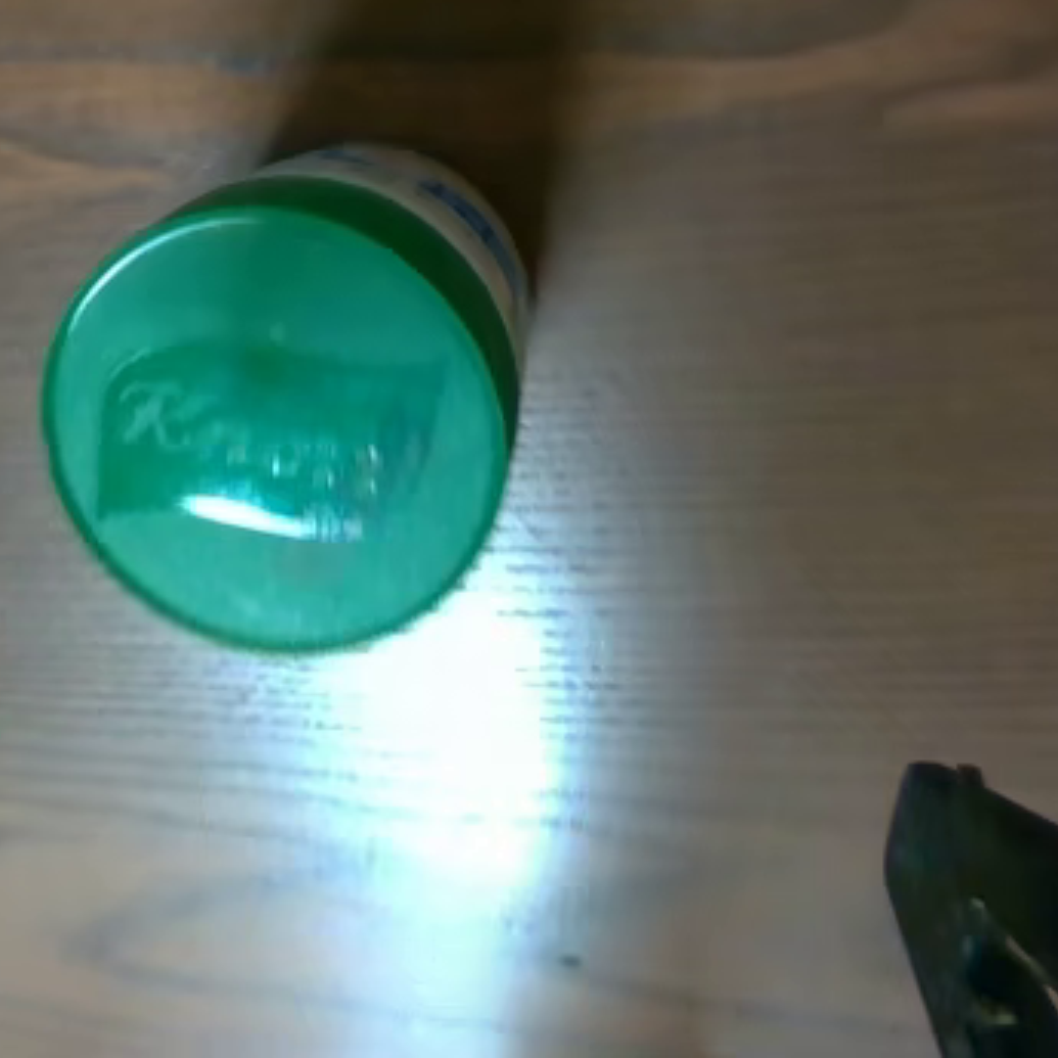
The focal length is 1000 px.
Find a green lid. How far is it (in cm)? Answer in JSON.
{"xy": [280, 372], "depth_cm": 12.7}
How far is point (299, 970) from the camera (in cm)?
29.5
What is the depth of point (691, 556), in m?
0.220
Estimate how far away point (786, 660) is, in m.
0.226
